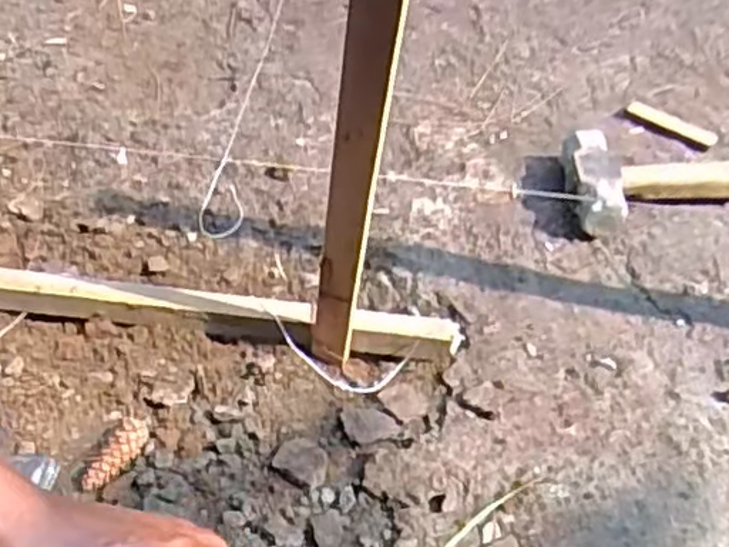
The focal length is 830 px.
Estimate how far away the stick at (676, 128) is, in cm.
83.2
